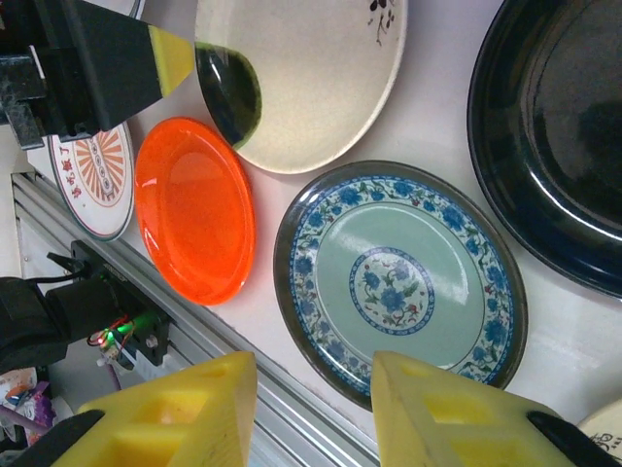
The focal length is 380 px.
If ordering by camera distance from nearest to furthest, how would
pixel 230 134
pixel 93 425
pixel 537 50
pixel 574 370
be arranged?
pixel 93 425 → pixel 537 50 → pixel 574 370 → pixel 230 134

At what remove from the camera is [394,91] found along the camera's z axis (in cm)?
20.1

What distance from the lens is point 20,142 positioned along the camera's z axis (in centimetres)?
17.7

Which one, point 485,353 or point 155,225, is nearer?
point 485,353

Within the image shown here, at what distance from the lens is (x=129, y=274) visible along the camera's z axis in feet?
1.38

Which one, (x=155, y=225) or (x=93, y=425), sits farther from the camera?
(x=155, y=225)

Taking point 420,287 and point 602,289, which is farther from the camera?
point 420,287

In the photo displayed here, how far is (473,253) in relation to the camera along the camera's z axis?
0.608 ft

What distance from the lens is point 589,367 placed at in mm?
173

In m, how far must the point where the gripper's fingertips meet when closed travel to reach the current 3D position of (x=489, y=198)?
0.12

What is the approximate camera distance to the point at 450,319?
20.5cm

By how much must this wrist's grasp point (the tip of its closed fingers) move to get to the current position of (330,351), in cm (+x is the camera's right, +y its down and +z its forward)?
(1.3, 4.6, 16.2)

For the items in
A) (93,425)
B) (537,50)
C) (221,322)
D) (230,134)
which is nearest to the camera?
(93,425)

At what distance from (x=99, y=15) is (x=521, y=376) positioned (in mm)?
265

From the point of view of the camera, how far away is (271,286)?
28.9 centimetres

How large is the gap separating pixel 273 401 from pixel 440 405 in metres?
0.27

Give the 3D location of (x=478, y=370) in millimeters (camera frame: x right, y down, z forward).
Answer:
(88, 71, 197)

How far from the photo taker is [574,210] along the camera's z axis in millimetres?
155

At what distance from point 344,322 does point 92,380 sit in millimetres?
489

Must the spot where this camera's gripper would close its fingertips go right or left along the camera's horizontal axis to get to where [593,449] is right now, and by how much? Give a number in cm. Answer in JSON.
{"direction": "right", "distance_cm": 3.9}

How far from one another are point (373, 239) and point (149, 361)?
33.8 centimetres

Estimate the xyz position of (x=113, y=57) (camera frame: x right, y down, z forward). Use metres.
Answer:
(-0.094, -0.084, 0.181)

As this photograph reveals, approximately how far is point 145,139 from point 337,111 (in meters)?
0.18

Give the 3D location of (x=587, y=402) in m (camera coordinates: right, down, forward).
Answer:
(0.130, 0.079, 0.176)

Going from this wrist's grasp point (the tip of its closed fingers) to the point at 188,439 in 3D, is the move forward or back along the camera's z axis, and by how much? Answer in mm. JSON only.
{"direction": "back", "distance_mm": 37}

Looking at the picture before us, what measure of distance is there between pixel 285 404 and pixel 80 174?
0.34m

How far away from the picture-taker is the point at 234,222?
0.954 ft
